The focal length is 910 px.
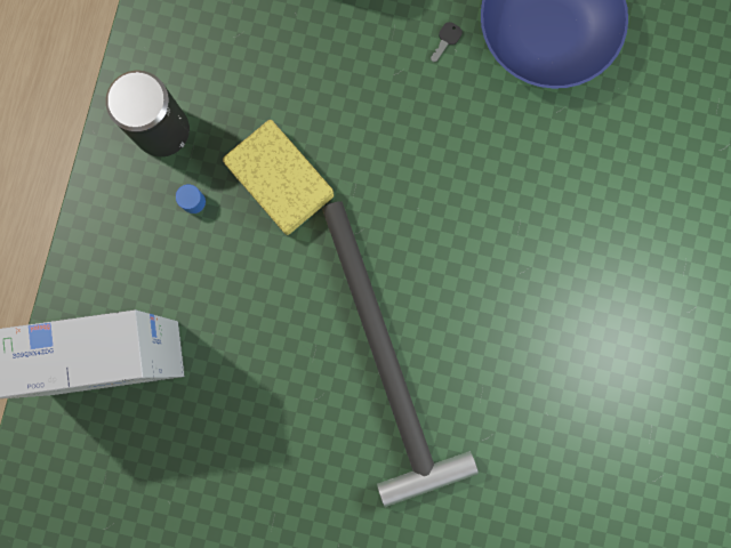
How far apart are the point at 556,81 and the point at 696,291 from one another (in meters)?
0.29

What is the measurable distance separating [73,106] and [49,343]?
1295 millimetres

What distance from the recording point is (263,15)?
1.08m

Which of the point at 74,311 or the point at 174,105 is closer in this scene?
the point at 174,105

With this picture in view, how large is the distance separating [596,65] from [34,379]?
69.8cm

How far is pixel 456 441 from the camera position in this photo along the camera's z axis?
1.03 metres

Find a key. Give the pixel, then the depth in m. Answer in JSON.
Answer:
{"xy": [447, 38], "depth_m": 1.076}

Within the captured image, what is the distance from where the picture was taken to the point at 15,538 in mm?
1019

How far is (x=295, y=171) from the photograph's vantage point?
102.7 centimetres

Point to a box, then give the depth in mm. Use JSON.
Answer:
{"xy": [88, 354], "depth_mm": 849}

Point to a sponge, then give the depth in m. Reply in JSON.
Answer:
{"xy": [279, 177], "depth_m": 1.026}

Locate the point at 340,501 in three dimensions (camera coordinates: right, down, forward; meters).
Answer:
(-0.028, 0.257, 1.022)

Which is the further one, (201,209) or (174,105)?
(201,209)

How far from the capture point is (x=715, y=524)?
101.8 cm

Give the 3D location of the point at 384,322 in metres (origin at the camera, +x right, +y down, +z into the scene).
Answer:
(0.021, 0.055, 1.029)

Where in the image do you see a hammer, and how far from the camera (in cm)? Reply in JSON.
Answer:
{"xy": [392, 377], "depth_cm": 101.2}

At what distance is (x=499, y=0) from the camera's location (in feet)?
3.50

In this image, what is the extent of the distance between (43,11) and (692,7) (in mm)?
1495

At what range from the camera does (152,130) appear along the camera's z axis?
0.96 meters

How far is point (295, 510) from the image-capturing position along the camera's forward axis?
102.1cm
